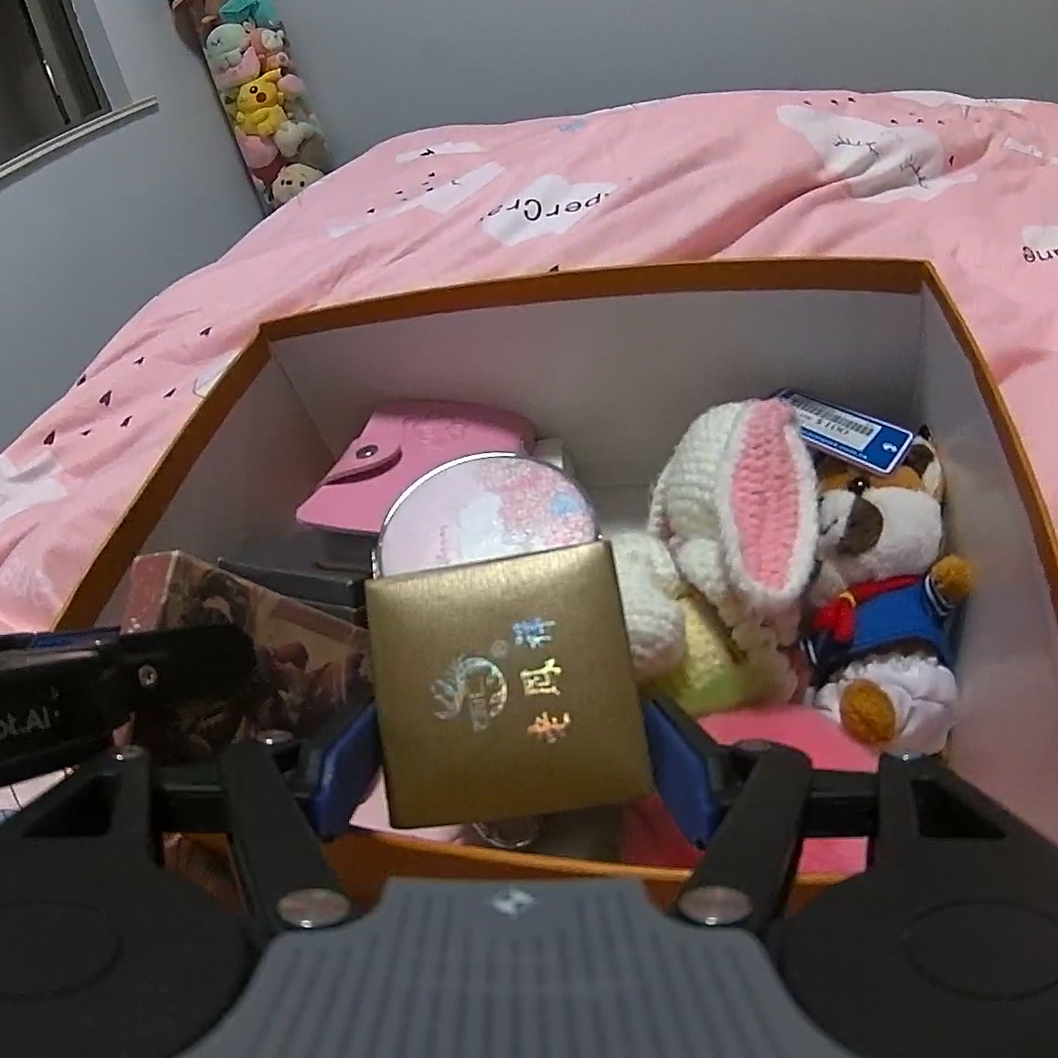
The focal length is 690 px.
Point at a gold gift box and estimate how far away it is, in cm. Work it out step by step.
Location: (504, 677)
Edges: (377, 704), (631, 669)
Span in the image = √((631 − 377)² + (704 − 669)²) = 256 px
Actual span ≈ 5.2 cm
Distance = focal length × actual span ÷ span in the image = 690 × 5.2 ÷ 256 = 14.0 cm
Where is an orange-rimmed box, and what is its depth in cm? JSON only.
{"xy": [610, 360], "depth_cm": 27.8}
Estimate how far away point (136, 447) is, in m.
0.46
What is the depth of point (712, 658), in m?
0.20
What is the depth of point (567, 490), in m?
0.22
